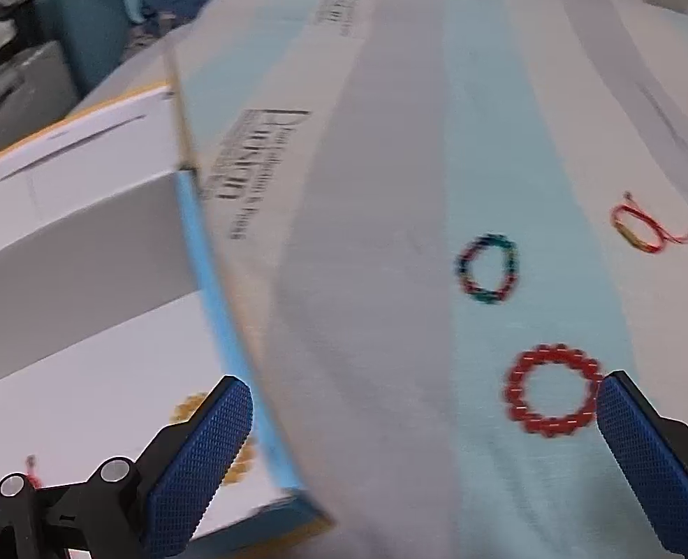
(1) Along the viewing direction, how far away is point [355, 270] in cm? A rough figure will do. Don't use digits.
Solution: Thirty-six centimetres
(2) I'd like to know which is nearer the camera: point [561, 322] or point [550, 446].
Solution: Point [550, 446]
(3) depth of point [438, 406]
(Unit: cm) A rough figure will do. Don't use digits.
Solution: Twenty-eight centimetres
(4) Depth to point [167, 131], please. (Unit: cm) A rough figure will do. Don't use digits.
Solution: Forty-seven centimetres
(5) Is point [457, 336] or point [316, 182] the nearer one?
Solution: Point [457, 336]
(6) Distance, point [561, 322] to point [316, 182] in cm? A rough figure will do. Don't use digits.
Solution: Twenty-eight centimetres
